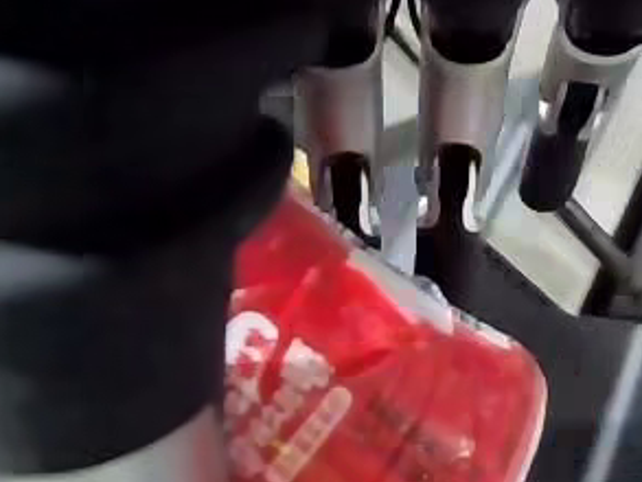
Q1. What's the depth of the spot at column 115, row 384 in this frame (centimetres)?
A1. 6.2 centimetres.

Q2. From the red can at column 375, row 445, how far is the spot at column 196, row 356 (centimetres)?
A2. 3.7 centimetres.

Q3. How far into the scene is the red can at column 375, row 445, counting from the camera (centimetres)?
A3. 9.2 centimetres.

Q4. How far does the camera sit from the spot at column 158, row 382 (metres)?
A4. 0.065 metres.

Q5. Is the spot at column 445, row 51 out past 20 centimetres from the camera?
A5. No.

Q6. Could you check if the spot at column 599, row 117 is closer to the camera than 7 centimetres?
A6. No.

